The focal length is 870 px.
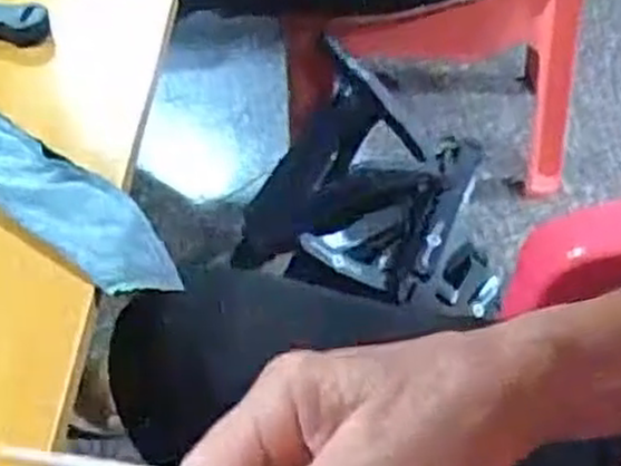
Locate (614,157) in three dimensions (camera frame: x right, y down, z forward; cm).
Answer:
(42.1, -10.4, 120.2)

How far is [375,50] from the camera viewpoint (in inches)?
36.91

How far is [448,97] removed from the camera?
1274 mm

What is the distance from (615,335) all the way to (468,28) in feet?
2.14

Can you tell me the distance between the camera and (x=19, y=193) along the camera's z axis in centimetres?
47.5

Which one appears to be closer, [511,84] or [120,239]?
[120,239]

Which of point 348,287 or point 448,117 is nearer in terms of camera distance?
point 348,287

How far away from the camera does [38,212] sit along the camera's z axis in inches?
18.62

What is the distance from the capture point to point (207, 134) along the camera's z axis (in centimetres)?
141.0

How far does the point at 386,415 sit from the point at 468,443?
2.9cm

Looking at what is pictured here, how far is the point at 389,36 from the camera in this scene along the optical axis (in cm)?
91.1

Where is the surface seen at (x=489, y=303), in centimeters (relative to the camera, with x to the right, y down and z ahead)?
(18.5, 7.3, 90.7)

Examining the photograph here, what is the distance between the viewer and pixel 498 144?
48.25 inches

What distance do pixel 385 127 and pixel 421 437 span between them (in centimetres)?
67.3

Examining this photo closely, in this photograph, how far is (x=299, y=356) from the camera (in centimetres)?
29.8

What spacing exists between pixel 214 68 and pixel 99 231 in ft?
2.88

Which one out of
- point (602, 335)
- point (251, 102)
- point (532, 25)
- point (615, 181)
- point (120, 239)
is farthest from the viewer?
point (251, 102)

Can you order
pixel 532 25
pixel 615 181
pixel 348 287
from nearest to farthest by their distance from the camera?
pixel 348 287
pixel 532 25
pixel 615 181

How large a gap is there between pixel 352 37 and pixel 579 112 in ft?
1.55

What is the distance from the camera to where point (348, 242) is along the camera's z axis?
87.3 centimetres

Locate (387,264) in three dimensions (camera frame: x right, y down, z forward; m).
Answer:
(0.073, 0.030, 0.835)

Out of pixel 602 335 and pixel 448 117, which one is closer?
pixel 602 335

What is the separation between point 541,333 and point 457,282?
0.58 meters
